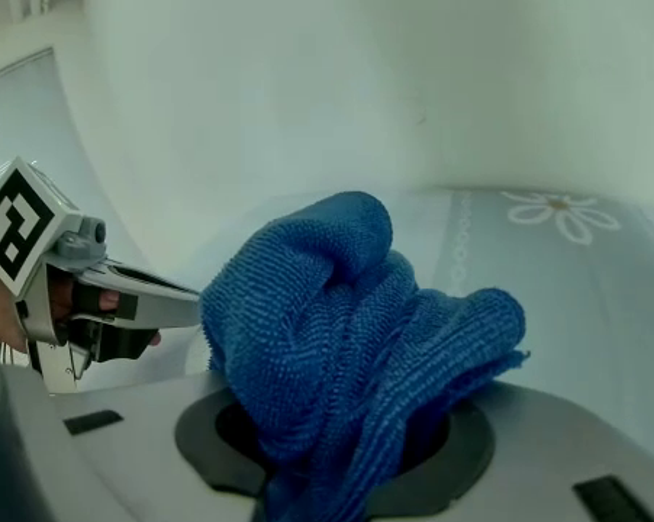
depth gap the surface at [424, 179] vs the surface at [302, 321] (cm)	25.0
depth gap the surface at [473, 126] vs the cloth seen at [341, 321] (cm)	15.6
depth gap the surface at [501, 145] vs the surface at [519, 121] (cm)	3.5
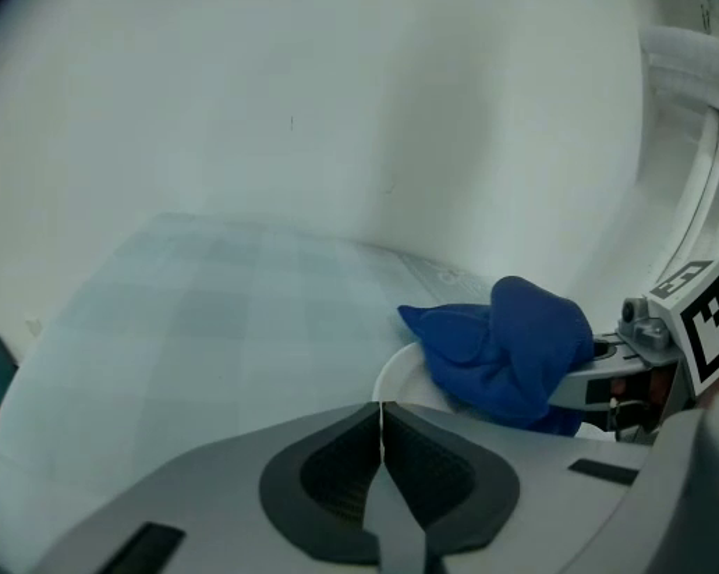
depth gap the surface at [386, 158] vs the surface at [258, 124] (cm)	7.1
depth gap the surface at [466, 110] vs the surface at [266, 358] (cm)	13.5
